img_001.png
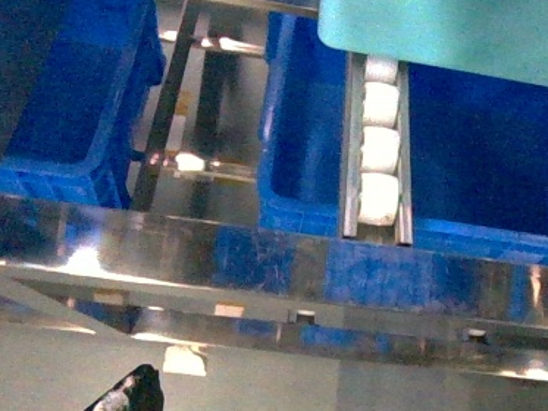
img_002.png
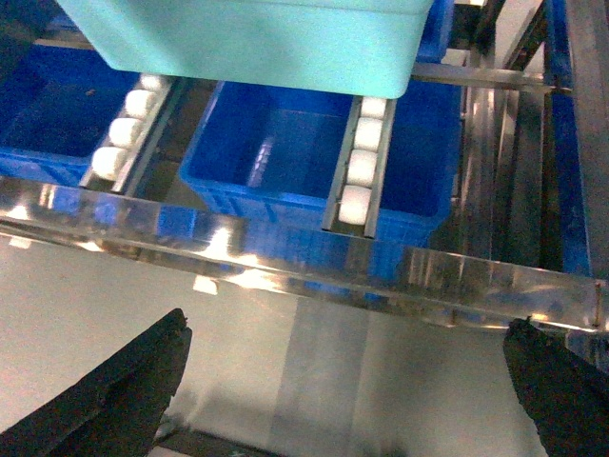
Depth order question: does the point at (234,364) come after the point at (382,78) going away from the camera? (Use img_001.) yes
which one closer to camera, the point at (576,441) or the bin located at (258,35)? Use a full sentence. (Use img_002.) Out of the point at (576,441) and the bin located at (258,35), closest to the camera is the point at (576,441).
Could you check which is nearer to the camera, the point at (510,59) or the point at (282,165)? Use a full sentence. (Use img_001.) Comparing the point at (510,59) with the point at (282,165), the nearer to the camera is the point at (510,59).
